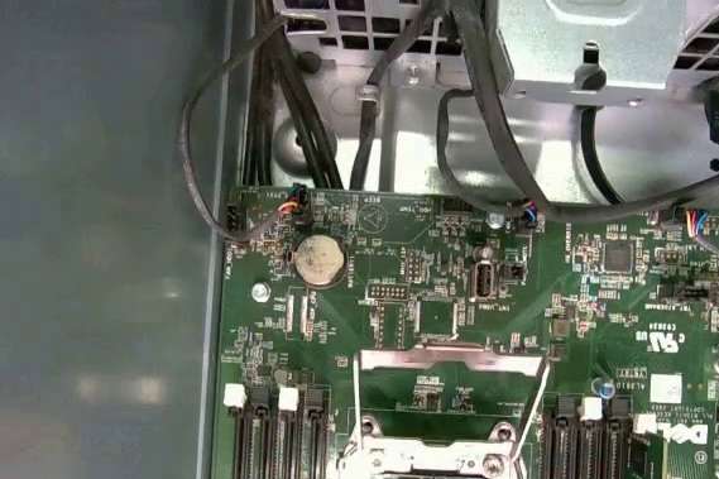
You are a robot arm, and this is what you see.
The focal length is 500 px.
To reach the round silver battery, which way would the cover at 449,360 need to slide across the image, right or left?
left
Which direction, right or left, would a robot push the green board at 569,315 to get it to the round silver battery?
left
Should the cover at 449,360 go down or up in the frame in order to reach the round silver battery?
up
